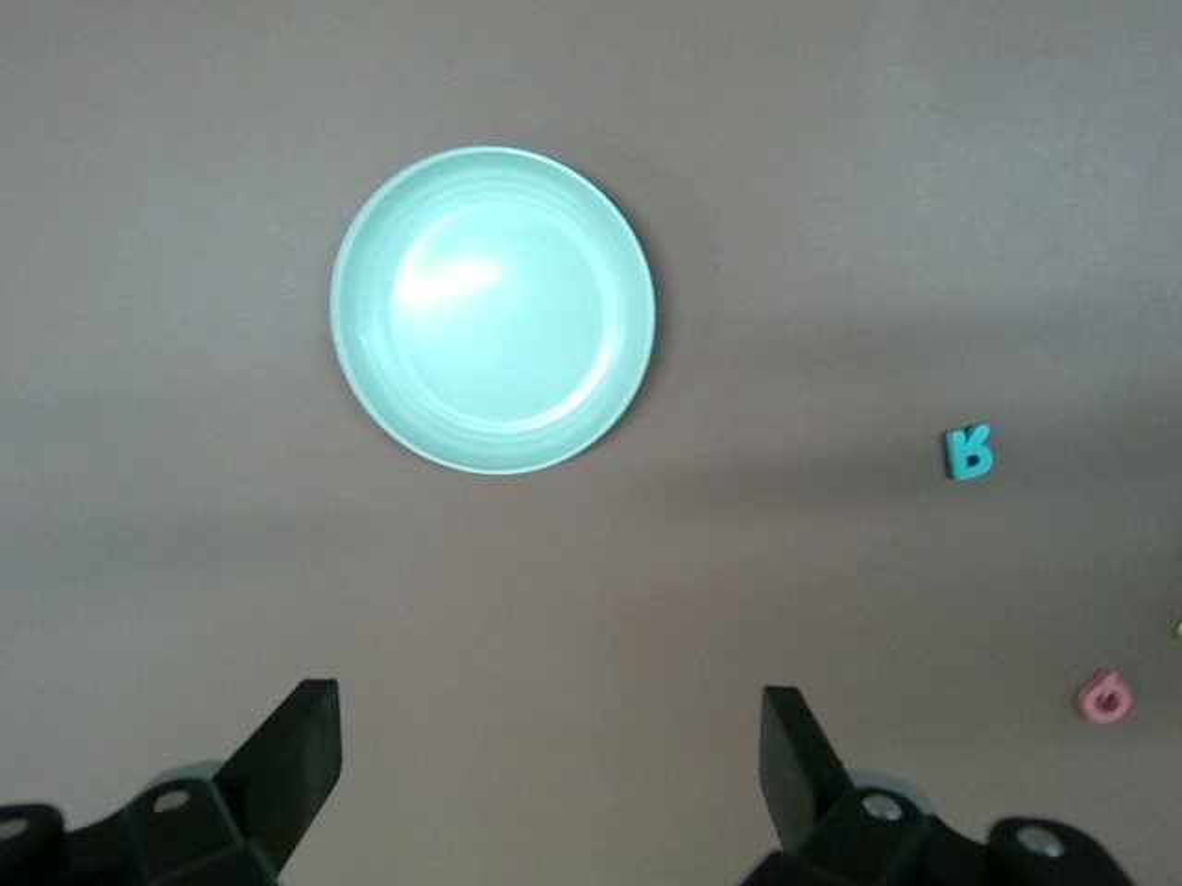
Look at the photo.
Let me know whether the pale green plate exceeds 38 cm in width.
nope
gripper aperture needed for the teal letter, in centimetres?
about 2.9 cm
how far the teal letter at x=966, y=453 from the pale green plate at x=494, y=312
(Unit: centimetres)
about 32.7 cm
